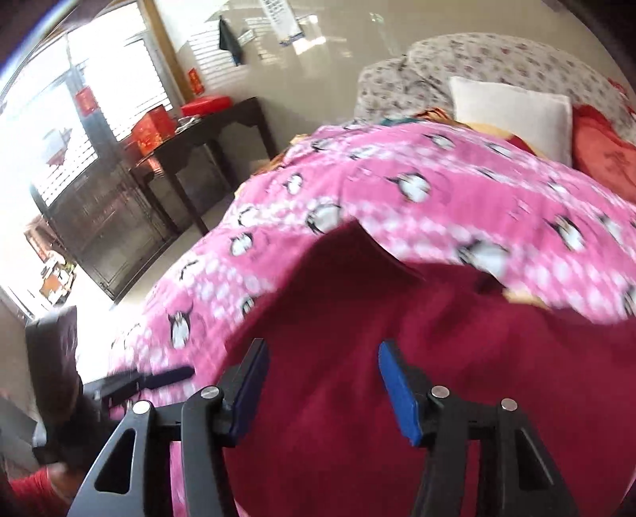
Distance of the dark wooden table seen at (198, 131) from the lens in cm? I'd estimate 118.9cm.
Distance of the spot at pixel (404, 418) from the lens in cm? I'd estimate 7.4cm.
Distance of the spot at pixel (126, 183) from the lens in cm? I'd estimate 154.1cm.
Distance of the red garment seen at (357, 318) from the lens in cm? I'd estimate 19.8cm.
